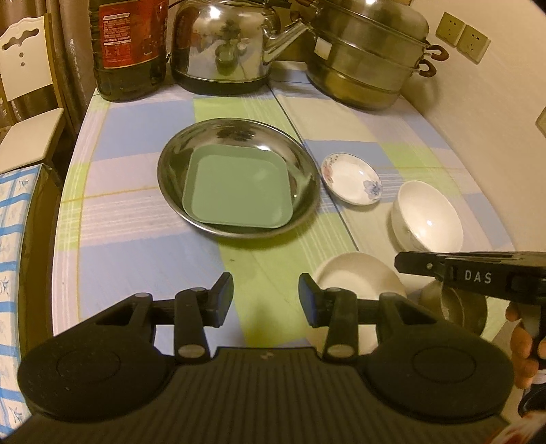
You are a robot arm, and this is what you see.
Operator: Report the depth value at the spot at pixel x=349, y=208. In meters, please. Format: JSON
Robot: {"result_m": 0.359}
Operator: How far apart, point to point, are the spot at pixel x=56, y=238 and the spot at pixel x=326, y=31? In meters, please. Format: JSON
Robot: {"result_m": 0.602}
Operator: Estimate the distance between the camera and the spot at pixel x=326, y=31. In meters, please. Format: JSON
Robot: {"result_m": 0.423}
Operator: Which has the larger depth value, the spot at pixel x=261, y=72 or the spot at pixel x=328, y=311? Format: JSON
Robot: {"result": "spot at pixel x=261, y=72"}
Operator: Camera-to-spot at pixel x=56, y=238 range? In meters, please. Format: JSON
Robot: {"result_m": 0.242}
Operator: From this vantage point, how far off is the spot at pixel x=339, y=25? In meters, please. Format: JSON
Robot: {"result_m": 0.395}
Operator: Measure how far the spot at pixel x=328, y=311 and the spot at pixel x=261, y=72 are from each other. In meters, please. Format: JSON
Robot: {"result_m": 0.498}
